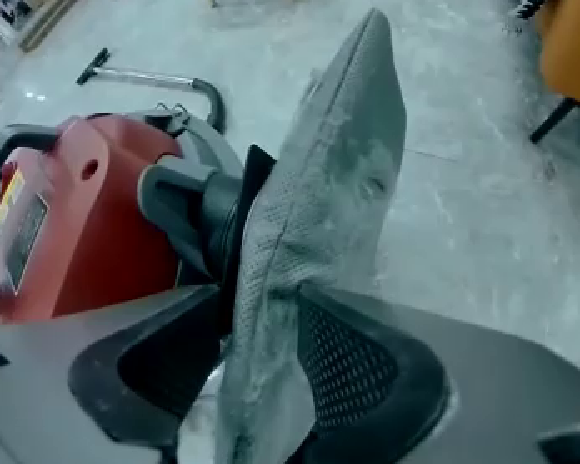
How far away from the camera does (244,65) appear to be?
64.5cm

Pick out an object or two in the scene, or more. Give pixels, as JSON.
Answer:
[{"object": "limp grey cloth dust bag", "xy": [322, 189]}]

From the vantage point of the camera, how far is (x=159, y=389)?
74 millimetres

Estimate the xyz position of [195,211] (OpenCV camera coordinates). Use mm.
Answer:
(-48, -9, 124)

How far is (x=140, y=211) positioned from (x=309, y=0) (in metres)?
0.951

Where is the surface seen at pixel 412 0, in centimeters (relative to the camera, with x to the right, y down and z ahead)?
(41.5, -67.5, 54.4)

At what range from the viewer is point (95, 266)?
0.321ft

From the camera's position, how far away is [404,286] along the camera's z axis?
0.458 metres

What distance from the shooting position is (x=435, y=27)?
0.513m

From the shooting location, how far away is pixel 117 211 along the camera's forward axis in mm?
101

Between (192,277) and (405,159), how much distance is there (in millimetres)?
488

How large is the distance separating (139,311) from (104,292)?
0.155 ft

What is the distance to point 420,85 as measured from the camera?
50.4 centimetres

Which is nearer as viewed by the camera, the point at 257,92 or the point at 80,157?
the point at 80,157

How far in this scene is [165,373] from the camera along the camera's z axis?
77 mm

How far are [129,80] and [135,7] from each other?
2.853ft

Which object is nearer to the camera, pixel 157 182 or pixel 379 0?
pixel 157 182
